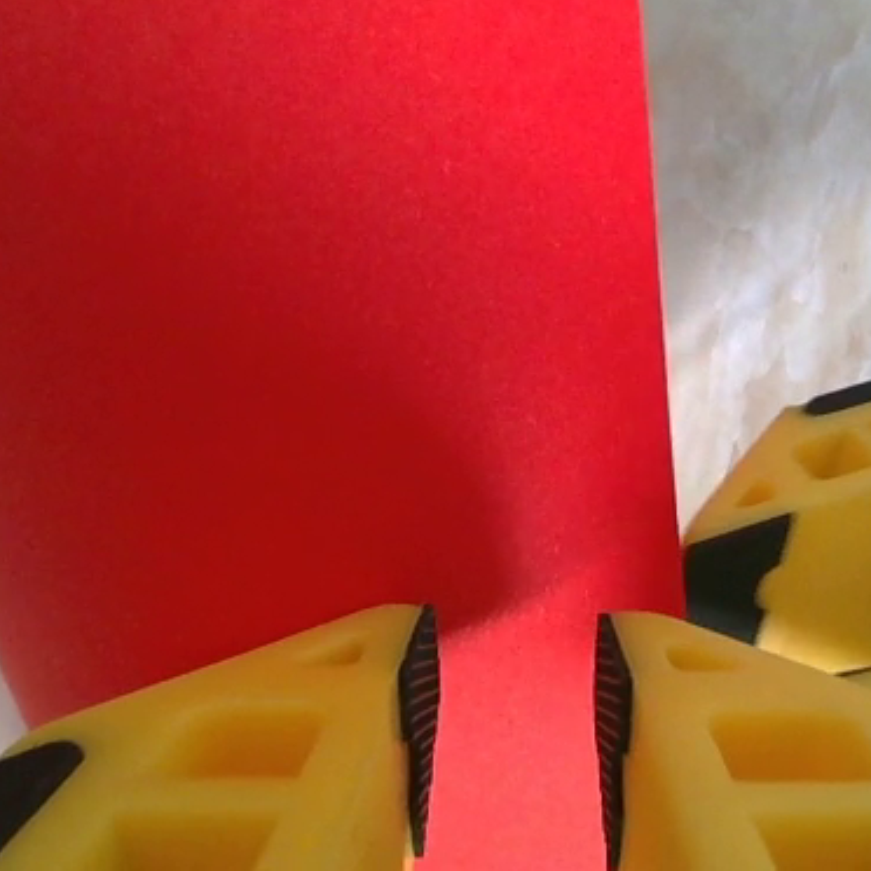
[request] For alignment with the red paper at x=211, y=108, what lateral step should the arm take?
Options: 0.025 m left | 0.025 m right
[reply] 0.025 m left
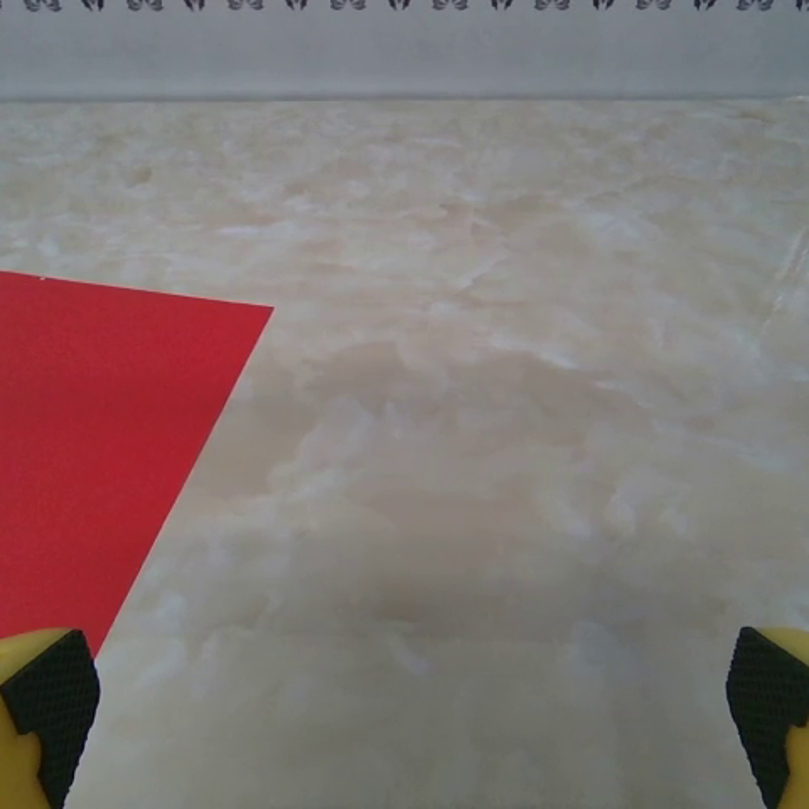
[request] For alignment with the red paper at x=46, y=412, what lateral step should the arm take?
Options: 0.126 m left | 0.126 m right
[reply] 0.126 m left
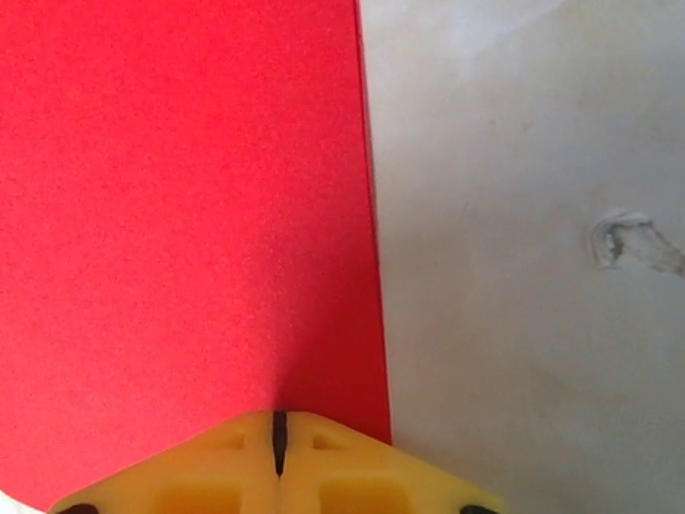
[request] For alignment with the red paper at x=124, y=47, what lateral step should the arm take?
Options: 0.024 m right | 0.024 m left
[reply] 0.024 m left
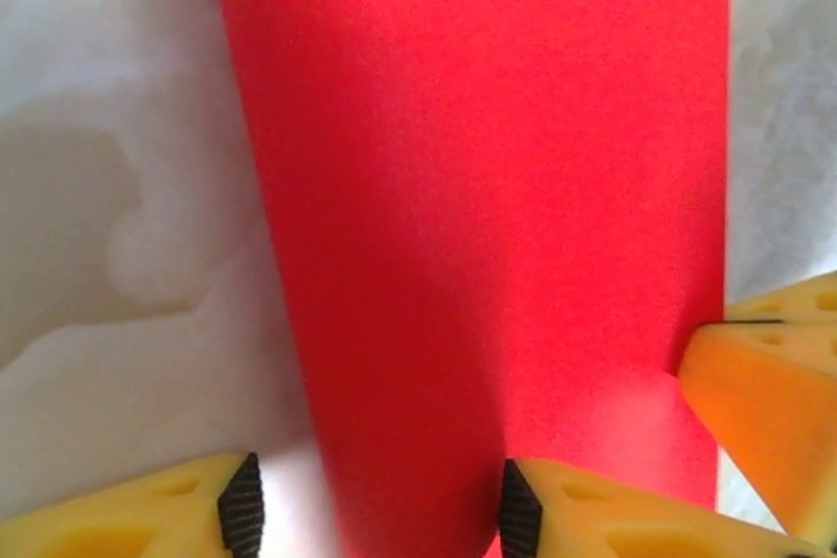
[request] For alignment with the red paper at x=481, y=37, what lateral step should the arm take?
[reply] 0.013 m right.
